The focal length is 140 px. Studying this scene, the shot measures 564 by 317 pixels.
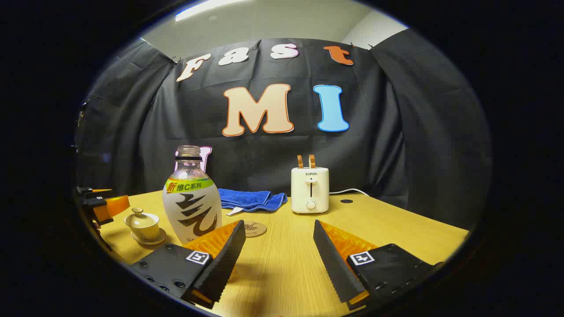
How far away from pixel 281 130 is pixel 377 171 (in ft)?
1.558

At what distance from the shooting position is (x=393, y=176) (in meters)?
0.501

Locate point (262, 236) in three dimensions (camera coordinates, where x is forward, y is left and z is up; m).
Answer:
(0.241, 0.041, -0.168)

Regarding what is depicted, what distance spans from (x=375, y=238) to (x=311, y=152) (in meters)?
0.443

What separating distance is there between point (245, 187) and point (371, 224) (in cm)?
52.4

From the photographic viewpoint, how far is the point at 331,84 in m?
0.544

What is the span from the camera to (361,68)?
1.670ft

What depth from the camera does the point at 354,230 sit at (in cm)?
23.6

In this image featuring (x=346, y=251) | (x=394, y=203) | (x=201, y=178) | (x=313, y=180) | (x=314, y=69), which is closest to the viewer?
(x=346, y=251)

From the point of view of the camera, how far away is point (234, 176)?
2.037ft

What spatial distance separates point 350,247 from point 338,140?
537 millimetres

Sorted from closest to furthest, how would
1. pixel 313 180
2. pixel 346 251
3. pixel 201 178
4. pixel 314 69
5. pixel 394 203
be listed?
pixel 346 251, pixel 201 178, pixel 313 180, pixel 394 203, pixel 314 69

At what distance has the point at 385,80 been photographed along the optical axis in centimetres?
47.6

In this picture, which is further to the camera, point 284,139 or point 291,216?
point 284,139

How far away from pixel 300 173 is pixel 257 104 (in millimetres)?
431

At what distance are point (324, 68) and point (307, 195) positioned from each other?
68.3 cm

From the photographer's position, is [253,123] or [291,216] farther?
[253,123]

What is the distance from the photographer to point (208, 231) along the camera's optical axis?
0.336 feet

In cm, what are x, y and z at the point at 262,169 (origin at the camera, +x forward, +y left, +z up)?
(60.1, 8.8, -3.8)

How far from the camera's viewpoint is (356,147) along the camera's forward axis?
53.5 cm

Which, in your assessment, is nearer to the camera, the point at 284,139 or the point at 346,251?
the point at 346,251

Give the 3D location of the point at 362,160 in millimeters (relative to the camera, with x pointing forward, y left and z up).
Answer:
(536, -343, 5)

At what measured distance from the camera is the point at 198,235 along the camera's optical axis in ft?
0.304
